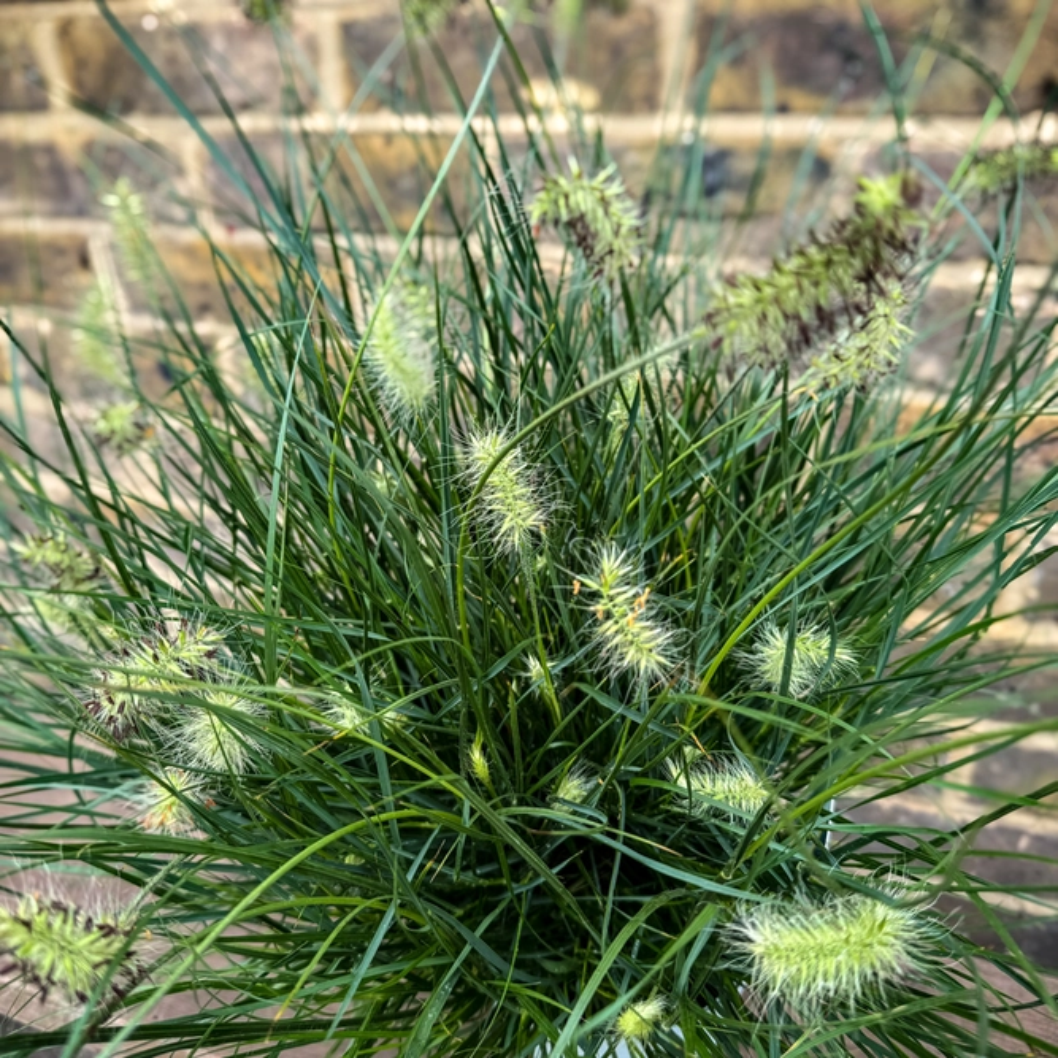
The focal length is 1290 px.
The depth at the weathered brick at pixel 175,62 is 108.8 cm.
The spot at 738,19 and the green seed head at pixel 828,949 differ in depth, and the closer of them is the green seed head at pixel 828,949.
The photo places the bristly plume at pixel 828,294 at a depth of 45.4 cm.
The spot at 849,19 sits 87.3 cm from the camera.
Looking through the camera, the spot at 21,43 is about 114.0 cm away.
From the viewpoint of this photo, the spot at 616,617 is 47.7 cm away.
